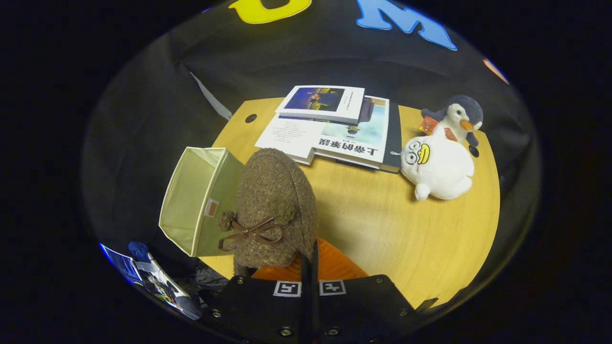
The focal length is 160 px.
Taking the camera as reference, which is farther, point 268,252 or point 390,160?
point 390,160

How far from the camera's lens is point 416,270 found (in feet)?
0.784

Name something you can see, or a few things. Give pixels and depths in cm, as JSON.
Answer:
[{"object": "small bow", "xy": [251, 234], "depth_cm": 10.2}, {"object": "wooden table", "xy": [382, 225], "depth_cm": 32.0}, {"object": "storage box", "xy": [199, 200], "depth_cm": 42.2}]

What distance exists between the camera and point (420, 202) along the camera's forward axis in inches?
12.52

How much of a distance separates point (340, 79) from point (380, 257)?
0.658 m

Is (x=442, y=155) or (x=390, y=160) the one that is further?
(x=390, y=160)

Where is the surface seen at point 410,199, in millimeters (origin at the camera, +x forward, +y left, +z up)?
(329, -246, -60)

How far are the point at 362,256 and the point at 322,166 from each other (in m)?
0.283

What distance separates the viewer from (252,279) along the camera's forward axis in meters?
0.066

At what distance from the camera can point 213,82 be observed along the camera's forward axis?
61.2 centimetres

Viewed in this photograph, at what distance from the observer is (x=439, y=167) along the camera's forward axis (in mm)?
240

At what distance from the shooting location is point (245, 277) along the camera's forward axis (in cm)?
6.6

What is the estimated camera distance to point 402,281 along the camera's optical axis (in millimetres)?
236

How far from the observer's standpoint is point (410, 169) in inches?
11.86

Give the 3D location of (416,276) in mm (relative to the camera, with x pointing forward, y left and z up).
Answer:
(230, -246, -266)

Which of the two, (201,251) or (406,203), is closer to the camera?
(201,251)

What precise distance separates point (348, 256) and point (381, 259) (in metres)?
0.078

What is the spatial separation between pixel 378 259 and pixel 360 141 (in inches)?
12.38
